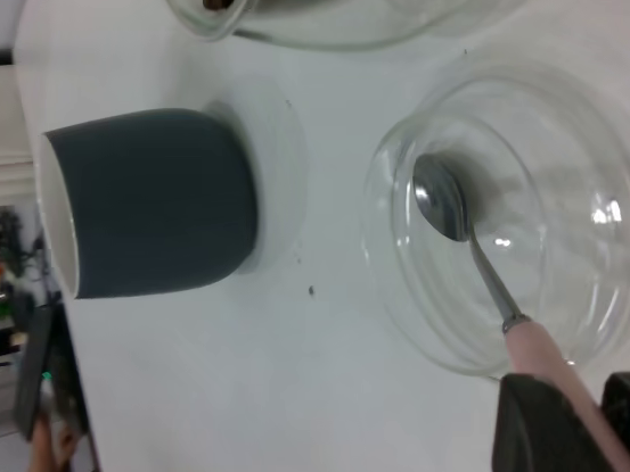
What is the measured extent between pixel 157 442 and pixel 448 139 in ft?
1.57

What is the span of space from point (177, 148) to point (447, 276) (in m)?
0.15

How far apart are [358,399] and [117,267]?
0.12 m

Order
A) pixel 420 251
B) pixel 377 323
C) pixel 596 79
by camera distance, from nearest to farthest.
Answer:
pixel 596 79 < pixel 420 251 < pixel 377 323

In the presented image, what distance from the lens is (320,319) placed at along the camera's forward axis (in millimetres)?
307

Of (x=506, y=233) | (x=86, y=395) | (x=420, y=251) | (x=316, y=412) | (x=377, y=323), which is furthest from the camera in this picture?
(x=86, y=395)

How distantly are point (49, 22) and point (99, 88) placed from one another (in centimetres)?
16.3

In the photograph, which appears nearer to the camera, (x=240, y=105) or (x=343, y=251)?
(x=343, y=251)

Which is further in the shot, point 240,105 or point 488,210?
point 240,105

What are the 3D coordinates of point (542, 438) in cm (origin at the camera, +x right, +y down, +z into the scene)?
(3.2, 2.9, 10.0)

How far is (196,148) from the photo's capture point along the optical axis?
1.066 ft

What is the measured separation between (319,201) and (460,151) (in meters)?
0.09

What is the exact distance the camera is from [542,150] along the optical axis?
185 millimetres

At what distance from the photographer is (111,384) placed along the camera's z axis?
2.406ft

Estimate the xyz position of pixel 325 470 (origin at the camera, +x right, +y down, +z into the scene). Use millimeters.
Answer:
(5, 111, 330)

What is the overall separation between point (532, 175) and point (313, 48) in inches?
4.59

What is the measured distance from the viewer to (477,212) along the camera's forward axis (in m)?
0.21

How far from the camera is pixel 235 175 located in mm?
331

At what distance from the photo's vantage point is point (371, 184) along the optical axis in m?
0.25

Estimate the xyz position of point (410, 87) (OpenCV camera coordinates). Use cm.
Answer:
(3.1, -4.9, 22.7)

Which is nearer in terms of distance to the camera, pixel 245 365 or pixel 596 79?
pixel 596 79

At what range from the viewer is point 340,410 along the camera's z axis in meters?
0.31

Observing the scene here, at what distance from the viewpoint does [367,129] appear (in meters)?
0.25
